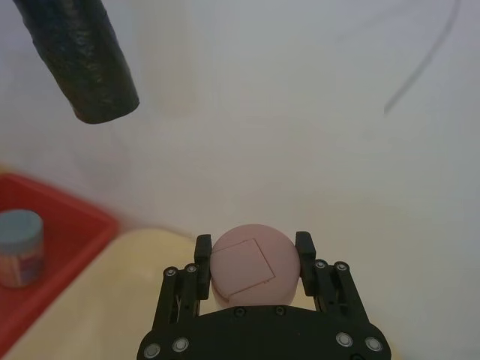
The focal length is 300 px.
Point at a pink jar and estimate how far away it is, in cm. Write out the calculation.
Location: (244, 274)
Edges: (210, 267), (299, 262)
Apparent size = sqrt((299 - 210)^2 + (267 - 262)^2) = 89 px
Real size ≈ 4.7 cm
Depth = focal length * real size / apparent size = 300 * 4.7 / 89 = 15.8 cm
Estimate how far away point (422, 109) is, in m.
0.258
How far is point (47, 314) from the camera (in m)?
0.253
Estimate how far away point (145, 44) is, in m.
0.282
